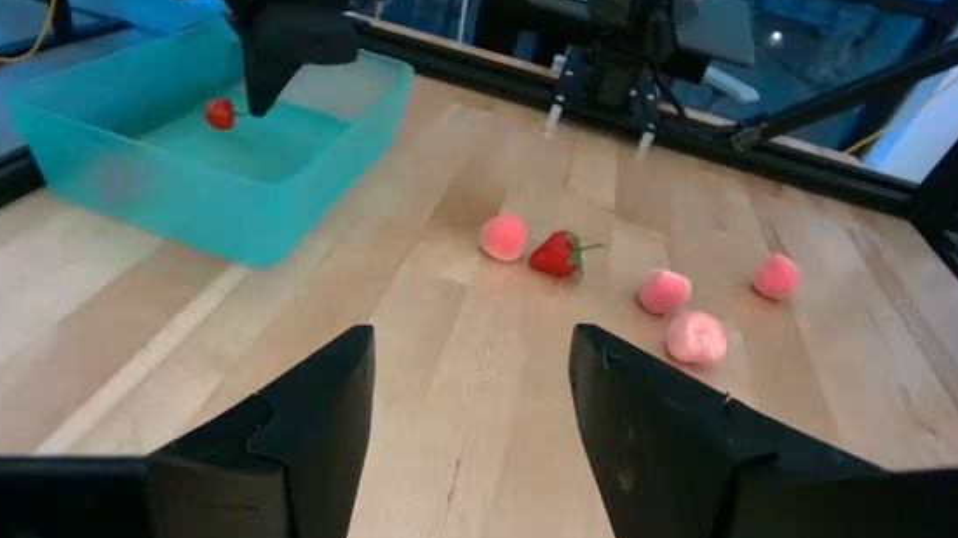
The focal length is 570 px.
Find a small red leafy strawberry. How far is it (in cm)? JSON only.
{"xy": [556, 258], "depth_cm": 39.3}
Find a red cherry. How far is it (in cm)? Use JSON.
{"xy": [220, 108], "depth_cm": 46.2}
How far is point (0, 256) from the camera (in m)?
0.314
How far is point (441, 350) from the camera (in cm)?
32.2
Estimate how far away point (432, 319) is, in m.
0.341
